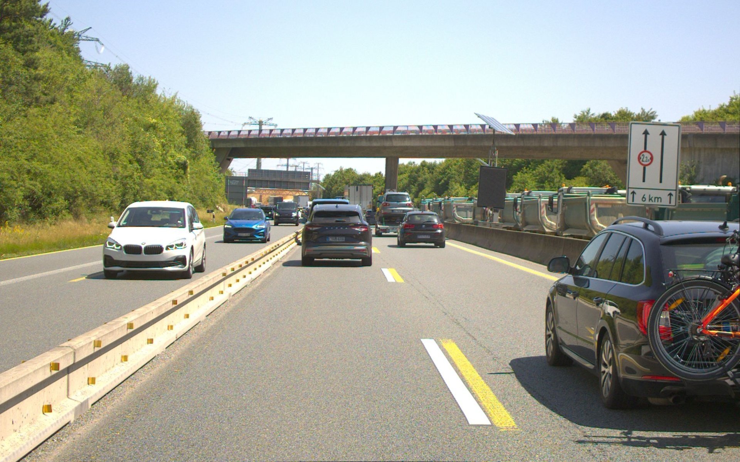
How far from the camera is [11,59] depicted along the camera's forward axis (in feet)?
188

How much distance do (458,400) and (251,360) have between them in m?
3.11

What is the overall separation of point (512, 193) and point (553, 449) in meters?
57.8

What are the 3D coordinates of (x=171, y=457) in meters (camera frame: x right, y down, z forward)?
(-1.19, 1.40, 8.02)

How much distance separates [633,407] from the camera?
30.7 ft

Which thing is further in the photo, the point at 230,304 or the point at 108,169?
the point at 108,169

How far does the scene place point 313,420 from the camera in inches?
369

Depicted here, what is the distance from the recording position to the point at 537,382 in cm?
1153

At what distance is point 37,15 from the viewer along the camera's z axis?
66.7m

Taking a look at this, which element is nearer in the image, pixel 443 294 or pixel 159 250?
pixel 443 294

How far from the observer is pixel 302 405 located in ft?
32.8

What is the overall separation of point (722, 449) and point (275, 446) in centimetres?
288

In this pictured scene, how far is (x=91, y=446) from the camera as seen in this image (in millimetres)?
8311

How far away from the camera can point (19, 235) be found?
145 feet

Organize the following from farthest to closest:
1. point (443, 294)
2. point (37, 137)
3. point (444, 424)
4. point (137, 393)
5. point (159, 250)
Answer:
point (37, 137) > point (159, 250) > point (443, 294) > point (137, 393) > point (444, 424)

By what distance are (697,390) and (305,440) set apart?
8.44 feet

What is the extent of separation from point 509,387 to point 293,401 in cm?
204

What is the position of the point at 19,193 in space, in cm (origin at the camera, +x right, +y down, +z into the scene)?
(-1296, -122, 4919)

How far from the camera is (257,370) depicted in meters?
12.2

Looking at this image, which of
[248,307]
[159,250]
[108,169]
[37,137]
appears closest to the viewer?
[248,307]

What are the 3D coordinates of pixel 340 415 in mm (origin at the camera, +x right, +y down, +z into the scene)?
(-192, 1357, 9534)

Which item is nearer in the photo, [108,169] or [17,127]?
[17,127]

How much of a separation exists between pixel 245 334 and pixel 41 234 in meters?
31.0
